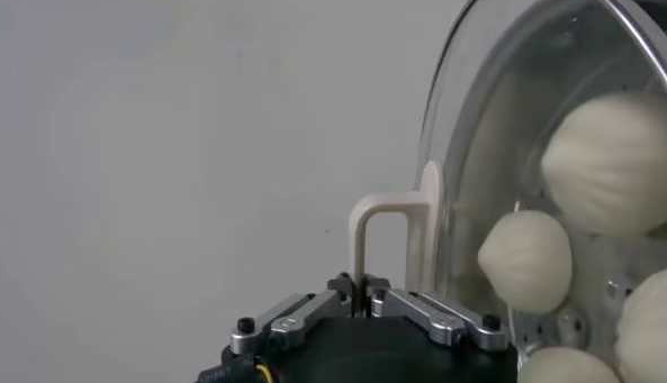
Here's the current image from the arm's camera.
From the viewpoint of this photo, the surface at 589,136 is 19.7cm away.
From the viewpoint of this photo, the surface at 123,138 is 50.1cm away.
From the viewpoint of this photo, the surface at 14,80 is 49.5cm away.
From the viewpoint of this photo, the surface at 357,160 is 50.6cm away.
